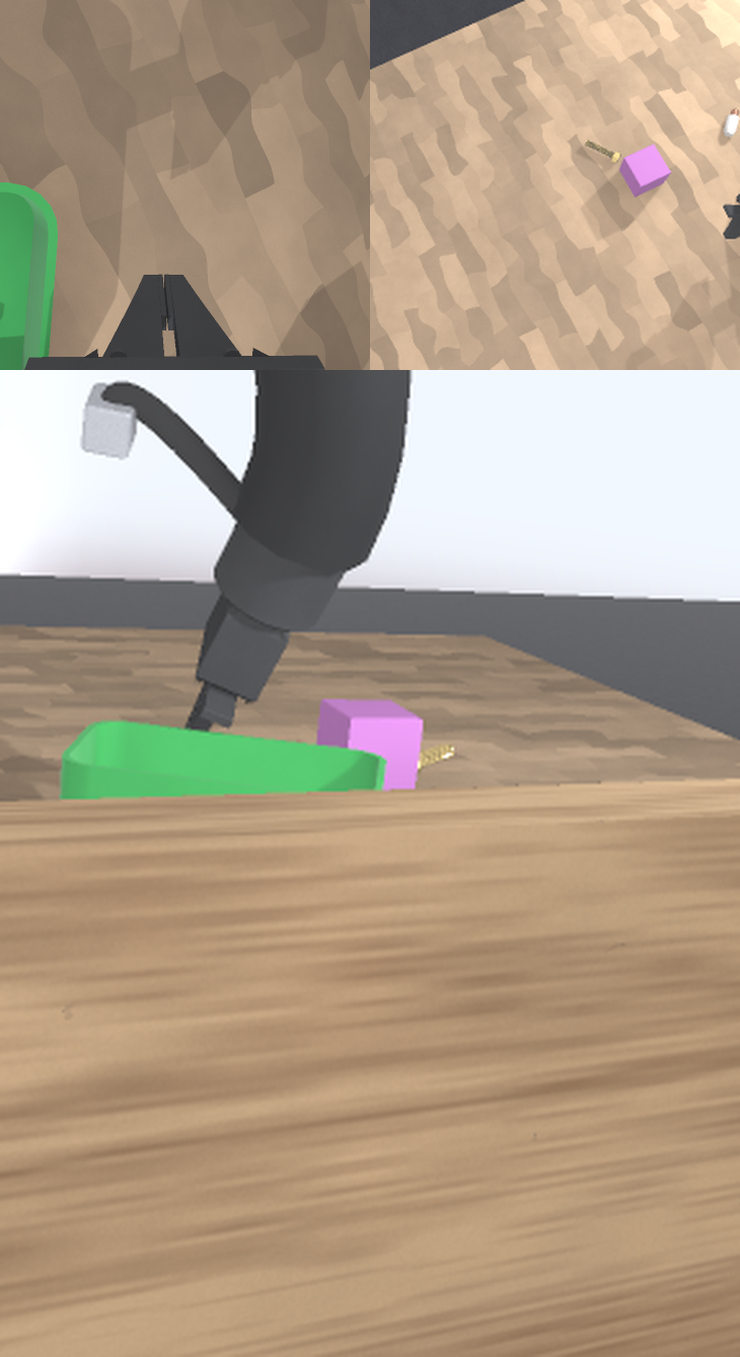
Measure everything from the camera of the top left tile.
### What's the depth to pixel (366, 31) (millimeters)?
~298 millimeters

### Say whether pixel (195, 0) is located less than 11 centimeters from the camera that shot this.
no

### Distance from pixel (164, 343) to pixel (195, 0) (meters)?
~0.205 meters

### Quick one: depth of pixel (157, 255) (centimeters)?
~21.6 centimeters

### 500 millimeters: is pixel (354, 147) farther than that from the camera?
no

